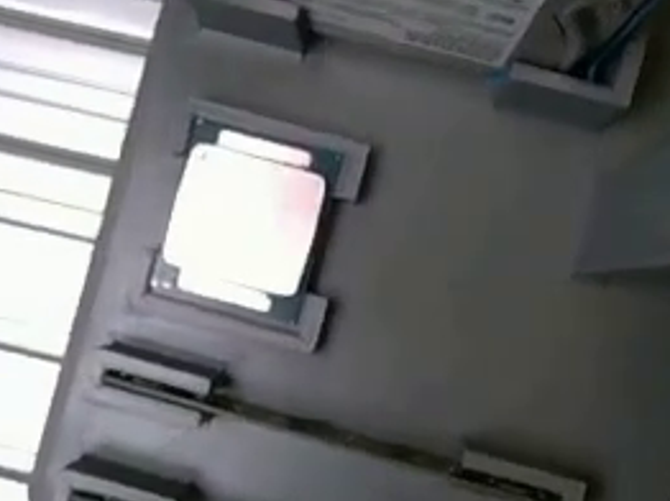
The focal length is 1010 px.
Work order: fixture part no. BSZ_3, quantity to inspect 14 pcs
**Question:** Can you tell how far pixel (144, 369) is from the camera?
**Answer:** 287 mm, roughly.

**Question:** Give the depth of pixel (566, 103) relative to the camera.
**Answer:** It's about 286 mm away.

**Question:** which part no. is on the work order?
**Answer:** BSZ_3

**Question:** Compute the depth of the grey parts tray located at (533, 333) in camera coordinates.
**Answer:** I'd estimate 307 mm.

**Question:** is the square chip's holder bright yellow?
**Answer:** No, the holder is grey.

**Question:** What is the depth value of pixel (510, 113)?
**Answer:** Pixel (510, 113) sits about 311 mm away.

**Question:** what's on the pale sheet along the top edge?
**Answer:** rows of small, blurry print

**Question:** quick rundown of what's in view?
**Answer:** A processor-like chip with a shiny metal lid in a grey holder, a thin strip held between slotted supports, a printed label or sheet at the top, and bright slats on the left.

